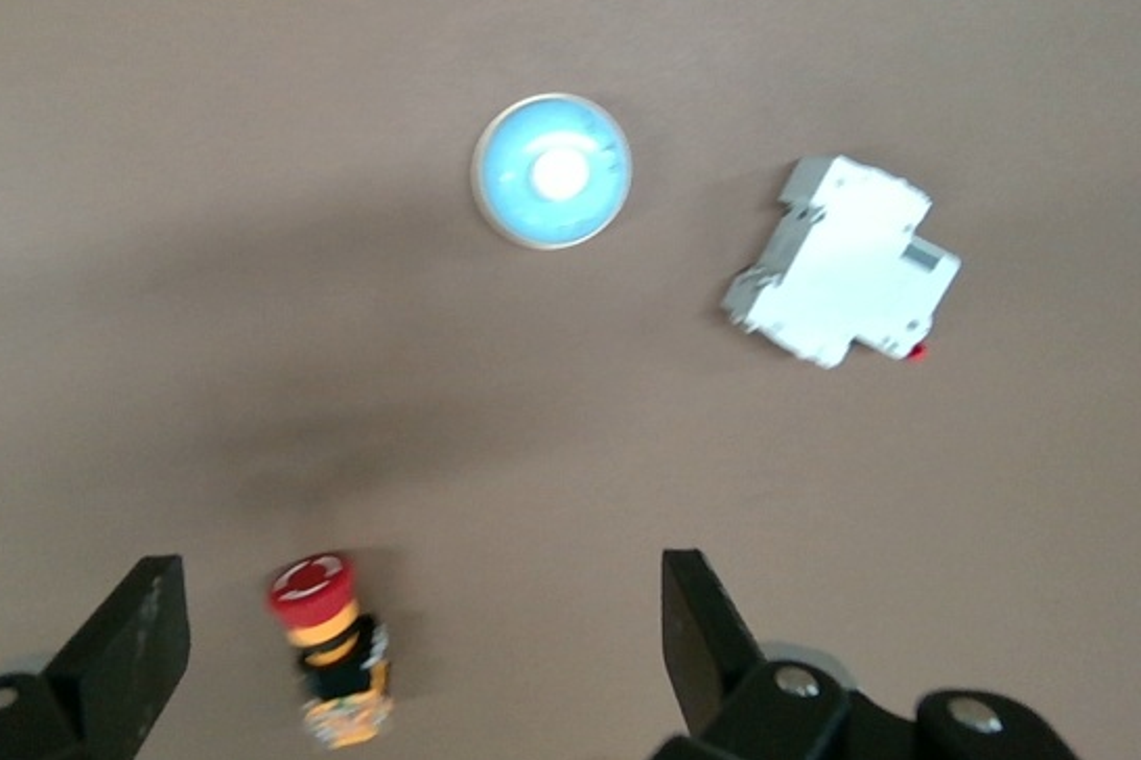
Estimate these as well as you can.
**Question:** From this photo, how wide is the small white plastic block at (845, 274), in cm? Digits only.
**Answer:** 6.8

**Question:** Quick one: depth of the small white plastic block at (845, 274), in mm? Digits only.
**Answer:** 319

